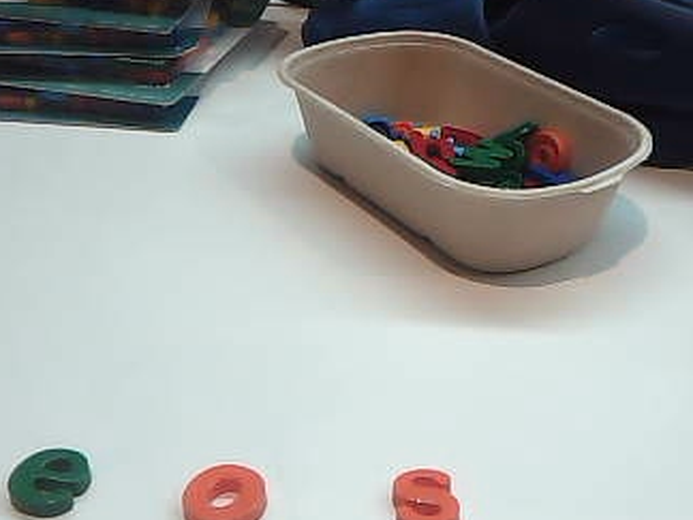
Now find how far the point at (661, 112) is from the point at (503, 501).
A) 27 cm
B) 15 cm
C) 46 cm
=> A) 27 cm
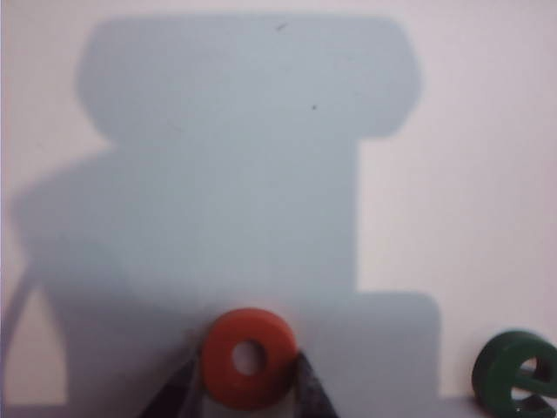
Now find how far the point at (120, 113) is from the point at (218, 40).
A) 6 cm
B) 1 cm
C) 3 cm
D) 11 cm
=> C) 3 cm
